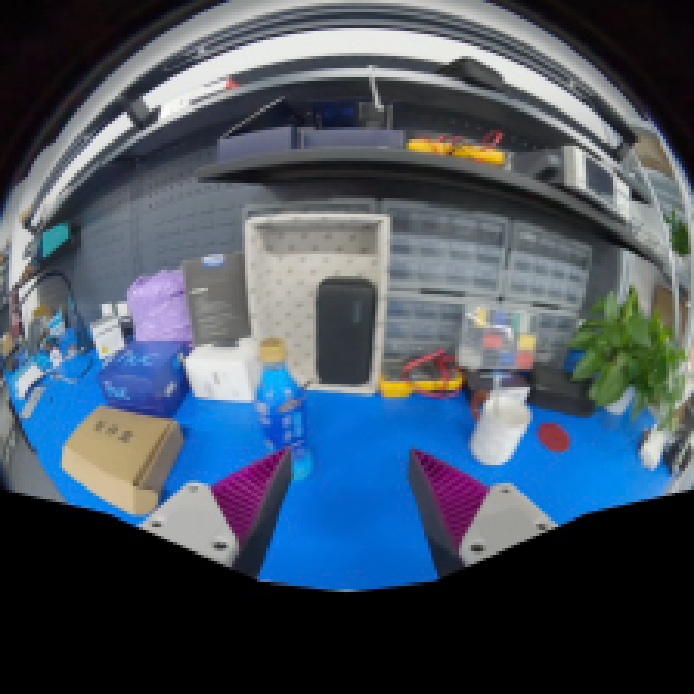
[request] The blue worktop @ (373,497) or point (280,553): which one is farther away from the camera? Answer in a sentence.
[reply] Of the blue worktop @ (373,497) and point (280,553), the one farther from the camera is the blue worktop @ (373,497).
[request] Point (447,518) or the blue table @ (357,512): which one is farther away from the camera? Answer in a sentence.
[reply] Of point (447,518) and the blue table @ (357,512), the one farther from the camera is the blue table @ (357,512).
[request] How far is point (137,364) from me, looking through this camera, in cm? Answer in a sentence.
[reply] In camera coordinates, point (137,364) has a depth of 49.1 cm.
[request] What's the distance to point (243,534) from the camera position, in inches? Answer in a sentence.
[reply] Point (243,534) lies at roughly 2.6 in from the camera.
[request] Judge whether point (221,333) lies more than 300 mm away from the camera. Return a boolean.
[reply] True
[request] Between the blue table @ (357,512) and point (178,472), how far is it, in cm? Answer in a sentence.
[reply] Point (178,472) and the blue table @ (357,512) are 32.8 cm apart.
